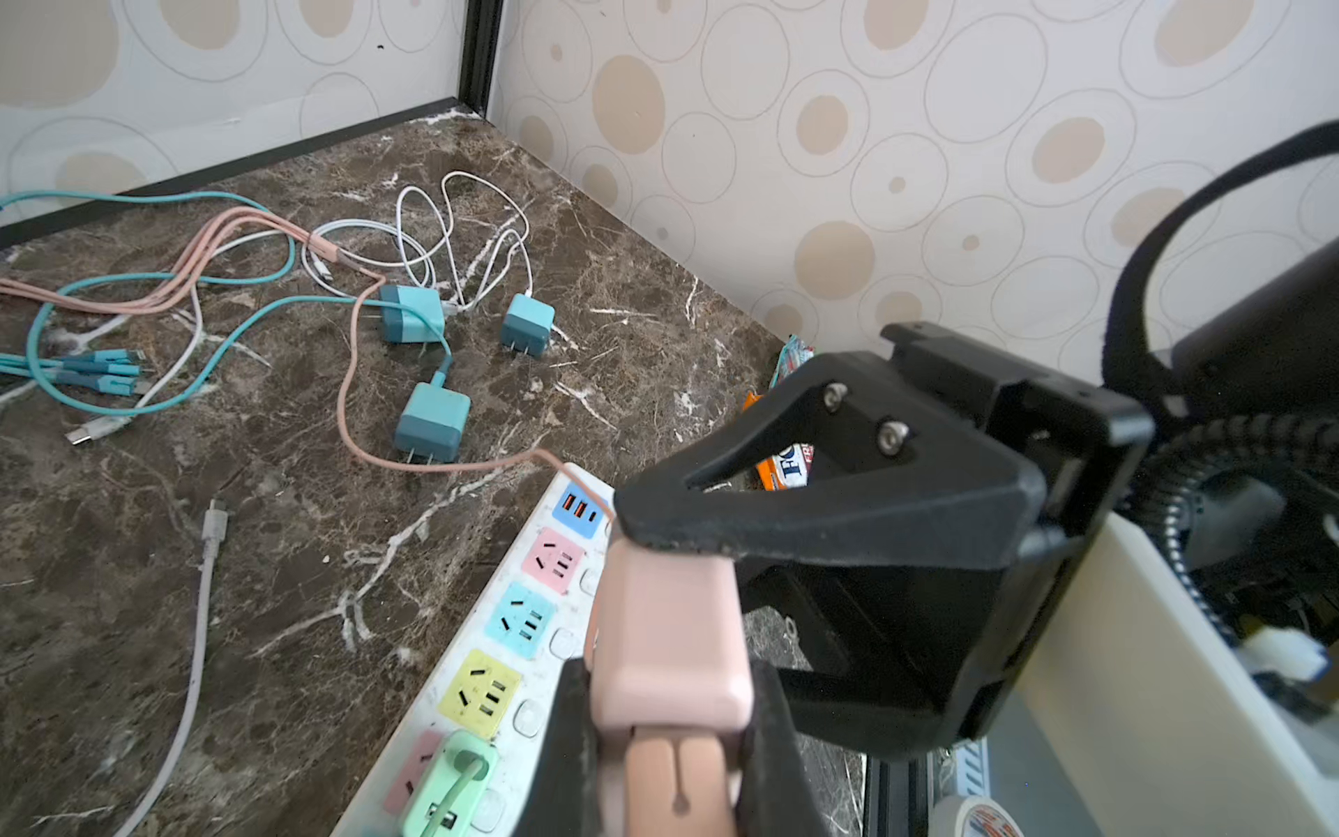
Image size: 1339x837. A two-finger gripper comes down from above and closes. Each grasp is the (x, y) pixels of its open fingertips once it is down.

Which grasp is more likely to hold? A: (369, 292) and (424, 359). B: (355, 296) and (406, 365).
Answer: A

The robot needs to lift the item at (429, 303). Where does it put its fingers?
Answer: [[380, 349], [450, 299]]

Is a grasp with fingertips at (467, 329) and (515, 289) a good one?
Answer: No

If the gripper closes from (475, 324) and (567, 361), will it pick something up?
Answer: Yes

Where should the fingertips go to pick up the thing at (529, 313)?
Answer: [[493, 319], [557, 342]]

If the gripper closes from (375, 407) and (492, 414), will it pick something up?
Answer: Yes

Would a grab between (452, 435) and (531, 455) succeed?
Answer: No

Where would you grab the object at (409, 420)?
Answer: [[399, 398], [481, 420]]

